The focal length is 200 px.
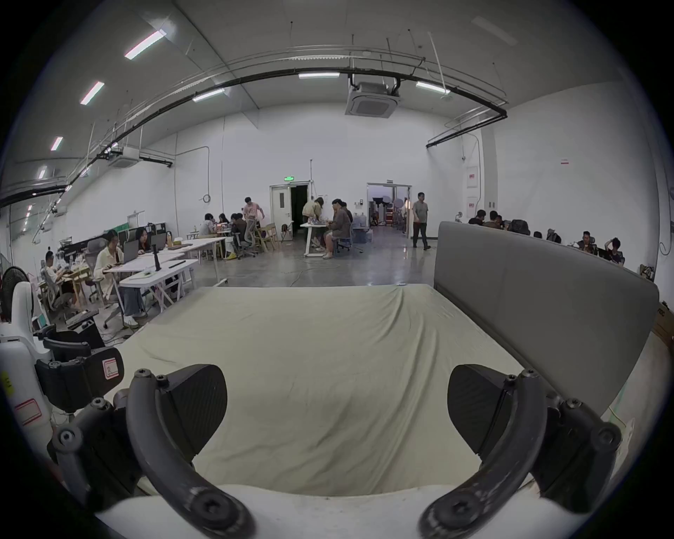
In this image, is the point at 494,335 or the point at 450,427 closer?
the point at 450,427

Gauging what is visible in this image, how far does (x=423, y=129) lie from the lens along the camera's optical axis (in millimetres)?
5851

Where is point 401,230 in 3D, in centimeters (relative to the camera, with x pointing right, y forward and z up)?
(261.5, 767.5, 159.3)

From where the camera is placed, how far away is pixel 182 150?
564.7cm

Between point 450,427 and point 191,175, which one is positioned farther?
point 191,175

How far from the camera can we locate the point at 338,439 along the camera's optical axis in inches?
16.33

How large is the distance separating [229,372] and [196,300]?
87.9 centimetres

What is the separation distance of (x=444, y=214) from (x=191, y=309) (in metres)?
8.11

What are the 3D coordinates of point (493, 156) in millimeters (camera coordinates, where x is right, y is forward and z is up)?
(5716, 5003, 4150)

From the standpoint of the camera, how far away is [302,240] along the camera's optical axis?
6.86 metres

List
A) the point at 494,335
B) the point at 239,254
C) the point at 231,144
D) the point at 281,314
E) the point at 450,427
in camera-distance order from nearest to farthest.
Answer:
1. the point at 450,427
2. the point at 494,335
3. the point at 281,314
4. the point at 239,254
5. the point at 231,144

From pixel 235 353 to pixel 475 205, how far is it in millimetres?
8221

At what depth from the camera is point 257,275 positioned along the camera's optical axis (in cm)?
337.4

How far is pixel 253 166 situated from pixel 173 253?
18.789 feet

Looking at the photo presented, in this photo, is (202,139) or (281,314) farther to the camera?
(202,139)

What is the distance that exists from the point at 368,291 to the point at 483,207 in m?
6.99

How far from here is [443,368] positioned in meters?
0.64

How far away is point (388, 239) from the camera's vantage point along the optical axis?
697.2 centimetres

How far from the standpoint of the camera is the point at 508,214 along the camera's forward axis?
16.855 feet

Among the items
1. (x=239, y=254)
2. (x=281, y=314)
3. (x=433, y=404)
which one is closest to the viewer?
(x=433, y=404)

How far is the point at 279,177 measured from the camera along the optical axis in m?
6.35

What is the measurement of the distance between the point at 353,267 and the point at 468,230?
2.92m

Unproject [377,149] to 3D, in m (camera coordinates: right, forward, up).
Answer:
(1.455, 6.167, 4.283)
